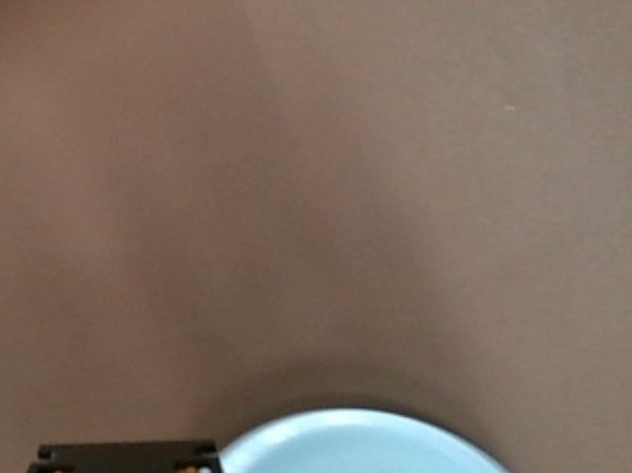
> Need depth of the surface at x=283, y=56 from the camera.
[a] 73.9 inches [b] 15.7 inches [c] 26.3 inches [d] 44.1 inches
b
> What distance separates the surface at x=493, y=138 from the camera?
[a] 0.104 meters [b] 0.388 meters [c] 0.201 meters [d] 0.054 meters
b
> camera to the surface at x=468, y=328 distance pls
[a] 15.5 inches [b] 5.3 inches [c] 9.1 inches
a
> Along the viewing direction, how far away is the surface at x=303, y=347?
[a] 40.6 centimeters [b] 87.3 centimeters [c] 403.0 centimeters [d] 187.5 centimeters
a
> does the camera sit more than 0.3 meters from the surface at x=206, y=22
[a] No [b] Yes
b
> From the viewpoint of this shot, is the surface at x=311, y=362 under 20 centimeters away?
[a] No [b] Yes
a
